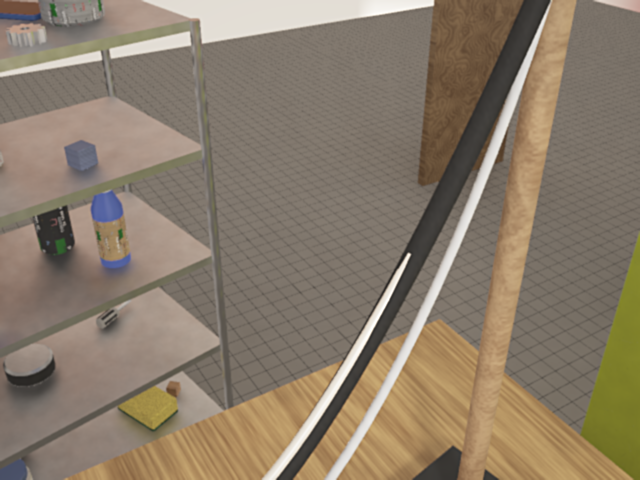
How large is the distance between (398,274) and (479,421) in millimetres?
187

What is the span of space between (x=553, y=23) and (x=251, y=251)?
6.914ft

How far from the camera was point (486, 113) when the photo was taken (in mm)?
321

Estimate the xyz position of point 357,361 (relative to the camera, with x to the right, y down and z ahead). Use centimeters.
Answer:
(1.8, 5.8, 33.2)

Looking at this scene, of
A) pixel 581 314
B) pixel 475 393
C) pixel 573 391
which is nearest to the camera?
pixel 475 393

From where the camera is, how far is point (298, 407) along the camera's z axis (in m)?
0.642

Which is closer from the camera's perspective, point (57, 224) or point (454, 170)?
point (454, 170)

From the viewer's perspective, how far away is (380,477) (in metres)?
0.576

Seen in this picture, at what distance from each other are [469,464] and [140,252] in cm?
87.4

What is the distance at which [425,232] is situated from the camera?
0.328 meters

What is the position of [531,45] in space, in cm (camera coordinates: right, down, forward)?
(9.9, -9.1, 32.7)

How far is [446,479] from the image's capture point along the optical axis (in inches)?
21.90

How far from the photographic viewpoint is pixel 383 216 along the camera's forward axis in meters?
2.605

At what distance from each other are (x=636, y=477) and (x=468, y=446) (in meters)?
0.711

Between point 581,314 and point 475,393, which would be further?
point 581,314

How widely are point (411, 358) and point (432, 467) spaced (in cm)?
14.8

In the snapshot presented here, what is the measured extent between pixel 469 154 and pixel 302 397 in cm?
38.8

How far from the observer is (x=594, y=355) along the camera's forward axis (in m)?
1.957

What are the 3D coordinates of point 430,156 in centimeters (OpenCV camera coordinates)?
(43.6, -33.0, 274.7)

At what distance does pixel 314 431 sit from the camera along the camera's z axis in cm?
33.0

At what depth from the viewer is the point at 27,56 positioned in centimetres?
88.0

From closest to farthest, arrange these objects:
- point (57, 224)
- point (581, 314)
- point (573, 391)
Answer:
point (57, 224), point (573, 391), point (581, 314)
